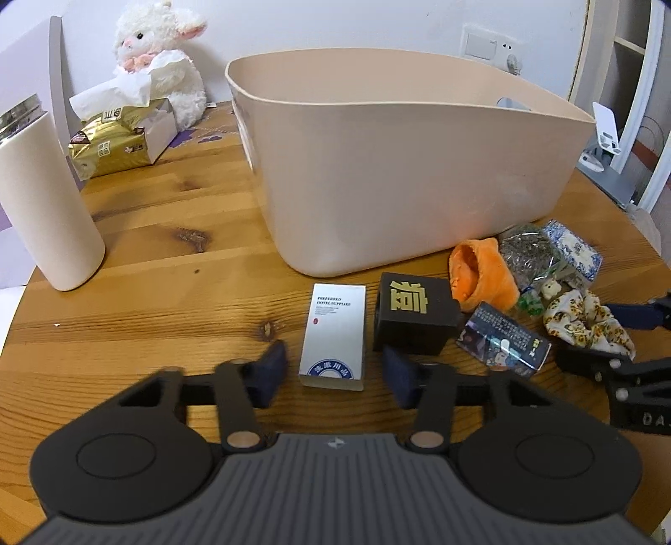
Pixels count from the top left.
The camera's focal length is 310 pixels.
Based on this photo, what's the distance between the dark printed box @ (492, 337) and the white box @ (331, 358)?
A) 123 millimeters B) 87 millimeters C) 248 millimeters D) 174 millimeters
B)
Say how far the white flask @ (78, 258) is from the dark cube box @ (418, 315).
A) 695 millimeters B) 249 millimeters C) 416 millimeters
B)
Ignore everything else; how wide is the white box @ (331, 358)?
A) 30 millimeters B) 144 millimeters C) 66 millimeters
A)
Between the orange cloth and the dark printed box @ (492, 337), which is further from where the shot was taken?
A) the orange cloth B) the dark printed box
A)
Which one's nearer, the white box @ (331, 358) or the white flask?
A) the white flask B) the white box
B)
